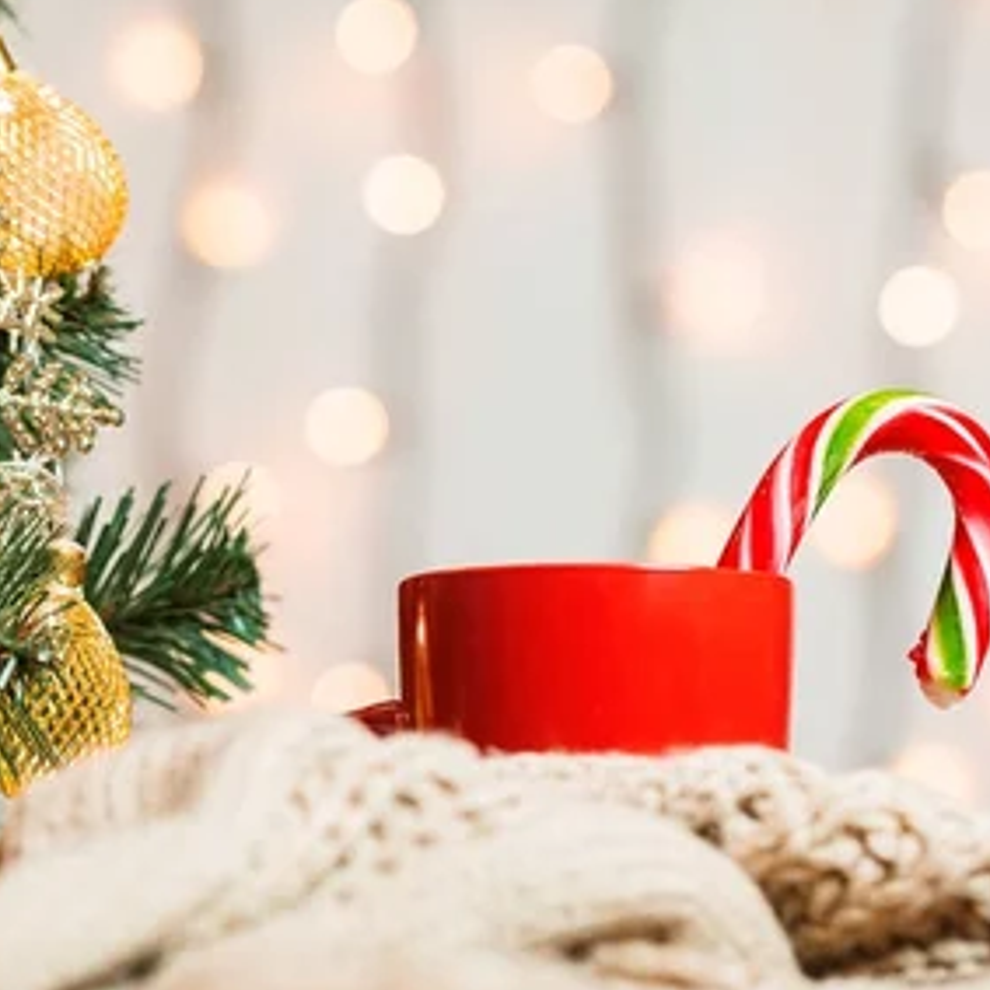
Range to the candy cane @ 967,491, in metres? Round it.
0.81
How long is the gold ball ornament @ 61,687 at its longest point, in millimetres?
61
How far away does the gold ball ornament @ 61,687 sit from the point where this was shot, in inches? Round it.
35
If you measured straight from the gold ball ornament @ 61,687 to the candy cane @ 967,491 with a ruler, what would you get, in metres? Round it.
0.23
